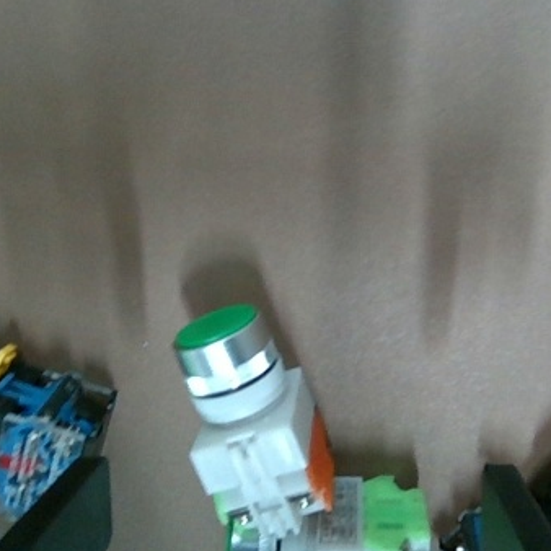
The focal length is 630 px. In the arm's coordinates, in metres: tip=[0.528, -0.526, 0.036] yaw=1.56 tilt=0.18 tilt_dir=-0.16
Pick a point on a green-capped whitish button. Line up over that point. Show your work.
Green-capped whitish button: at (220, 325)
Going straight down, the gripper lands at: (299, 484)
Offset right in the picture ≈ -0.021 m
Offset up in the picture ≈ 0.042 m
Picture right, in the arm's axes = (cos(yaw), sin(yaw)) = (cos(1.56), sin(1.56)) = (0.011, 1.000)
Picture up, in the arm's axes = (-sin(yaw), cos(yaw)) = (-1.000, 0.011)
Move = offset right × picture right + offset up × picture up = -0.021 × (0.011, 1.000) + 0.042 × (-1.000, 0.011) = (-0.042, -0.021) m
Goal = tip + move = (0.528, -0.526) + (-0.042, -0.021) = (0.486, -0.547) m
Distance to move = √((-0.042)² + (-0.021)²) = 0.047 m
Lined up already (within 0.02 m)? 0.047 ≥ 0.02, so no
